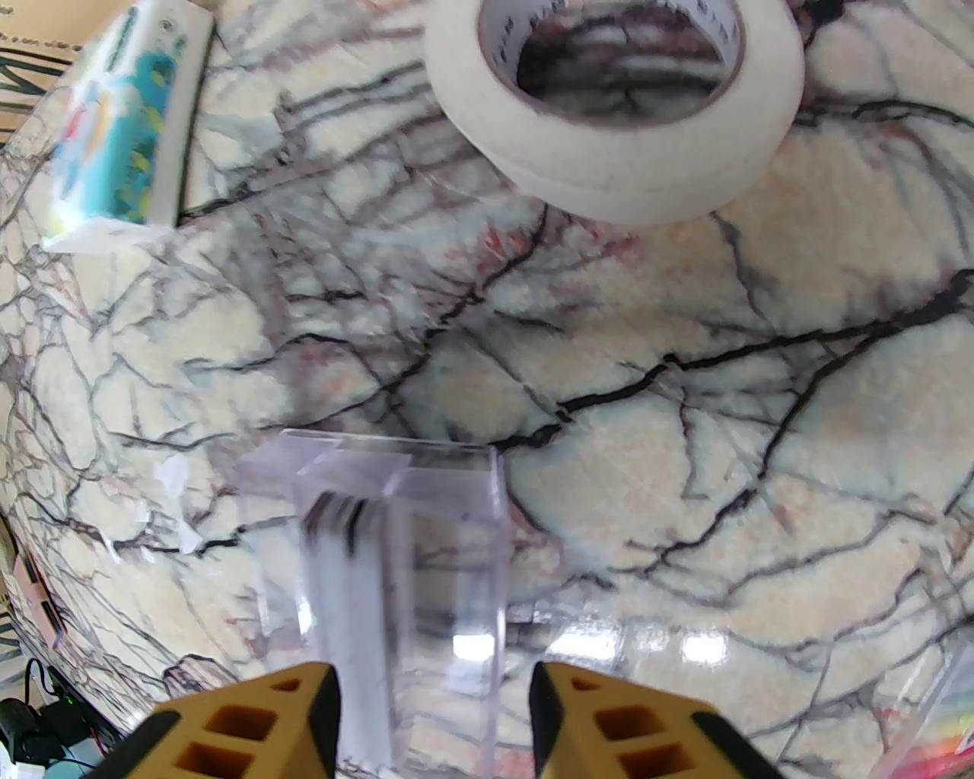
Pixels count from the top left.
(1) Reading the objects left to right like words in a sentence, does the white tape roll come before or after the multicoloured pack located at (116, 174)?
Solution: After
(2) Should an alarm that triggers when the multicoloured pack is left of the gripper in the camera view stay silent?
Solution: No
(3) To bring the camera into contact with one of the white tape roll or the multicoloured pack, which needs less travel?
Solution: The white tape roll
(4) If the true camera distance of the white tape roll were mistakenly recorded as the distance of the multicoloured pack, would the recorded value for the multicoloured pack be too high or too low?
Solution: Too low
